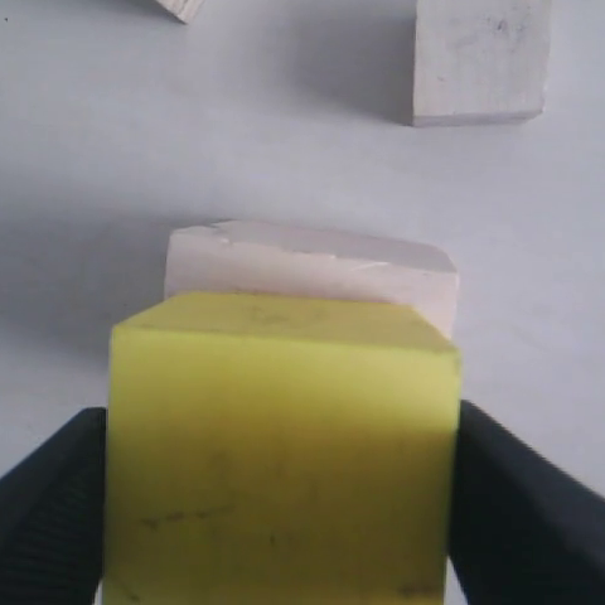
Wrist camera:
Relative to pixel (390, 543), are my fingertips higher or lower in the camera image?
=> higher
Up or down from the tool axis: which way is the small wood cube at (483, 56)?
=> up
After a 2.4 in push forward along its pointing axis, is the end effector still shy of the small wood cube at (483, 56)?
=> yep
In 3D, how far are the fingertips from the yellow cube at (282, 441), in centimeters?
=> 1.9
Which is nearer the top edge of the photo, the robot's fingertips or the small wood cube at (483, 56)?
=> the small wood cube at (483, 56)
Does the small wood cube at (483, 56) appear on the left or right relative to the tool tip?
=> right
